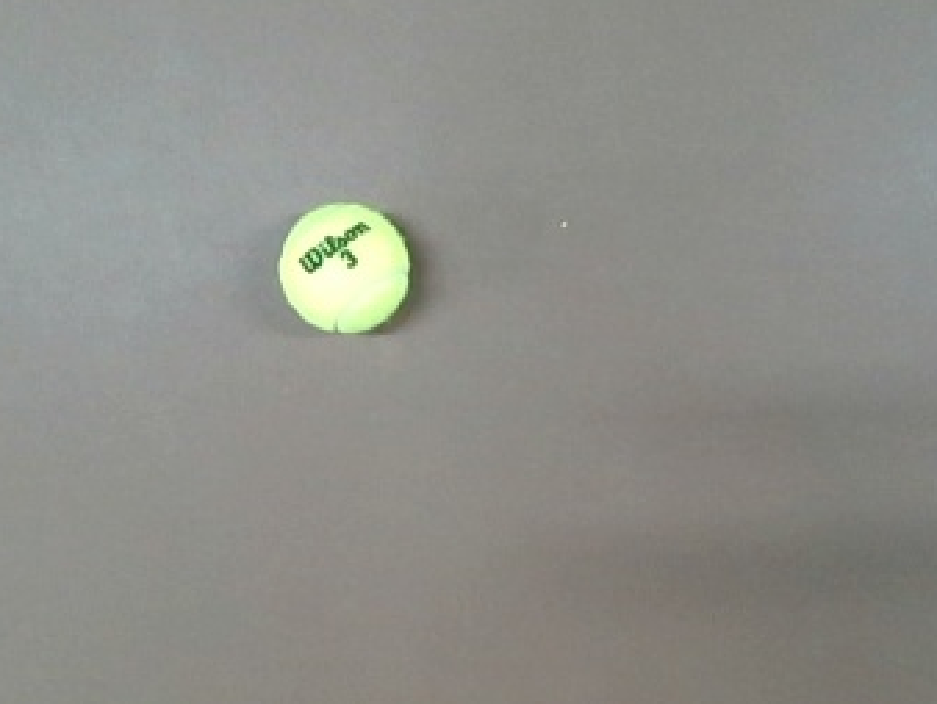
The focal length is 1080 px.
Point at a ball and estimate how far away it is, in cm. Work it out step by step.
Position in the image: (342, 261)
Edge pixels: (345, 203), (345, 331)
Apparent span = 331 - 203 = 128 px
Actual span ≈ 6.6 cm
Distance = focal length × actual span / apparent span = 1080 × 6.6 / 128 = 55.7 cm
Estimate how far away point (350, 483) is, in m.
0.627
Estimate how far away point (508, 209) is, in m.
0.603
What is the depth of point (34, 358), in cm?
61.9
